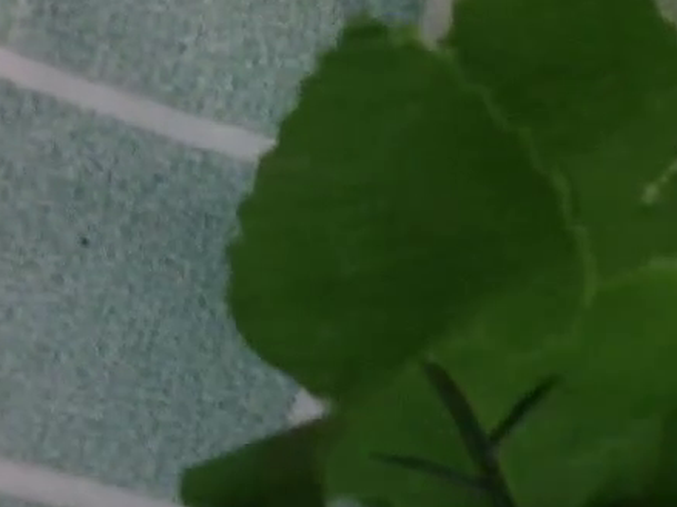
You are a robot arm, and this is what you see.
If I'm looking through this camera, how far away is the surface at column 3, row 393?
14.9 cm.
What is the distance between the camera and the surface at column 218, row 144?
14.4 cm.
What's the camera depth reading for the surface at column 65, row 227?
14.5 cm.
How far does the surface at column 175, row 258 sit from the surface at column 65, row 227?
1.1 cm.
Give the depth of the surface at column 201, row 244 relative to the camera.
14.6 cm.
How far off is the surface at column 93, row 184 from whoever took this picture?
14.4 cm.
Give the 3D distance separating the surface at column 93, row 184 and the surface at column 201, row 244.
1.2 cm.
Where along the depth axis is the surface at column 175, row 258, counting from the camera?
14.7 cm.
